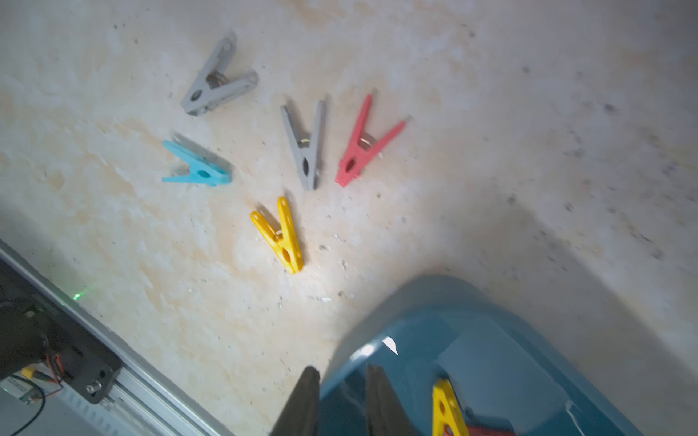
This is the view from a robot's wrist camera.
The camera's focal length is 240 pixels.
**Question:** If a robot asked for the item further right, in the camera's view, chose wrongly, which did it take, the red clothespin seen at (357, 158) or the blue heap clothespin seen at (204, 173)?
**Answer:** the blue heap clothespin

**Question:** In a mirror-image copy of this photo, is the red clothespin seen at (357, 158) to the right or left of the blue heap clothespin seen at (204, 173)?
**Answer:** left

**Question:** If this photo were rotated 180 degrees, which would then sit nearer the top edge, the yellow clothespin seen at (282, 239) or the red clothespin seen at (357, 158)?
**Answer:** the yellow clothespin

